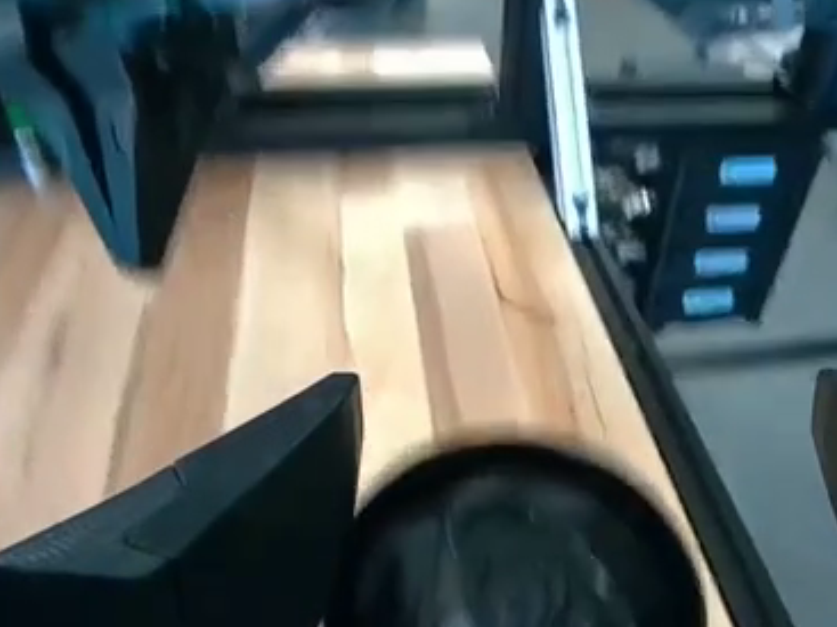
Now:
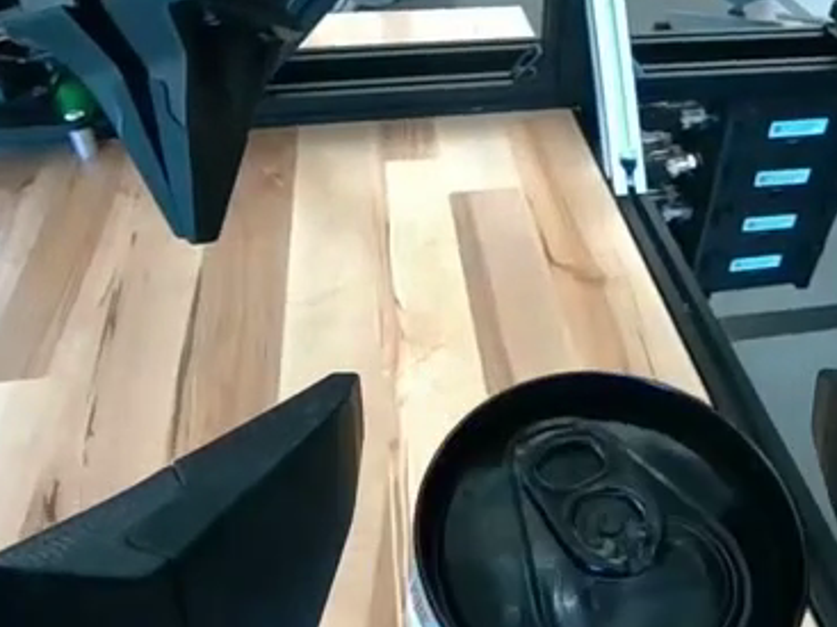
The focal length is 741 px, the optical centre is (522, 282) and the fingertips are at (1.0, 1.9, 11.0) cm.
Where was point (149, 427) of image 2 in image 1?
[88, 460]
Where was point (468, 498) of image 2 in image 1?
[388, 553]
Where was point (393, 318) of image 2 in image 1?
[342, 352]
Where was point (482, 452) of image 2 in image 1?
[411, 504]
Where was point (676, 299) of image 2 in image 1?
[623, 339]
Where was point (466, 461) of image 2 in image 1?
[392, 515]
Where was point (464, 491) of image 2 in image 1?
[383, 547]
